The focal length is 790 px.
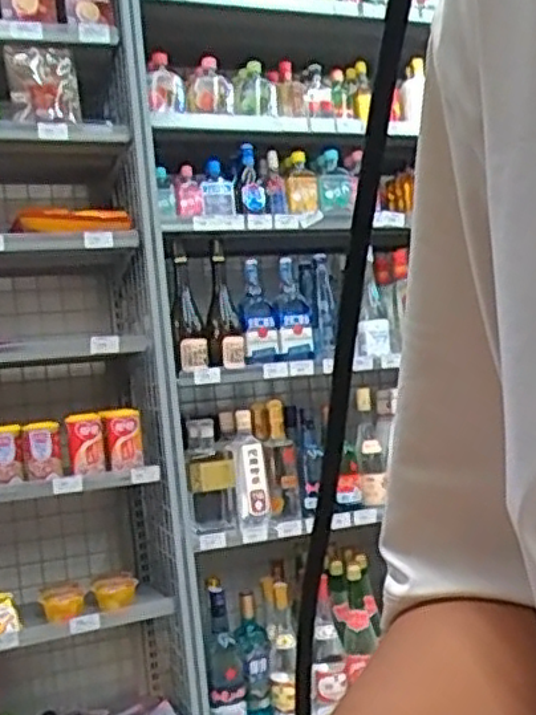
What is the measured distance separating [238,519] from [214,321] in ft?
1.328

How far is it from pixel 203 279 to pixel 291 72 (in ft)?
1.636

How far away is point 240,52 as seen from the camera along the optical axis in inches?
68.09

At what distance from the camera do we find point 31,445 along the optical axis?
1.467 meters

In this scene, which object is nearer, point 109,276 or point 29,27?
point 29,27

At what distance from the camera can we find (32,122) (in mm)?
1535

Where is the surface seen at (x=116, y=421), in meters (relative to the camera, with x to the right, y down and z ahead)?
(-0.295, 0.124, 1.532)

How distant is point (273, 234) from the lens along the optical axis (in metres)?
1.668

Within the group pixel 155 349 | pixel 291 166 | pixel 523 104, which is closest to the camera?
pixel 523 104

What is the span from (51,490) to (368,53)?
118.2cm

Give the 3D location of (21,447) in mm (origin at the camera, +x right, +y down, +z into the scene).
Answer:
(-458, 168, 1465)

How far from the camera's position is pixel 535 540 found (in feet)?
0.774

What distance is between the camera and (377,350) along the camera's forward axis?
5.724 feet

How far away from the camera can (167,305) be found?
5.163 feet

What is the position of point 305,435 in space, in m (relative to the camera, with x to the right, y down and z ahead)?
(0.080, 0.166, 1.664)

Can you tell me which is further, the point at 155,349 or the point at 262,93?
the point at 262,93

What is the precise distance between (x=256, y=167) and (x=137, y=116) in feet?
0.882

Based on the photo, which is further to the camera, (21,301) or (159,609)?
(21,301)

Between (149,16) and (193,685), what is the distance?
1333mm

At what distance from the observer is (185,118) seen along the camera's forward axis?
1648 mm

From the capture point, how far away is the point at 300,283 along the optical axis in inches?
67.77

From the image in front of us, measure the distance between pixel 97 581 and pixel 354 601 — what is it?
55.4 cm

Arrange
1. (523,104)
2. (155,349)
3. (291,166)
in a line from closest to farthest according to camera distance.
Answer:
(523,104), (155,349), (291,166)
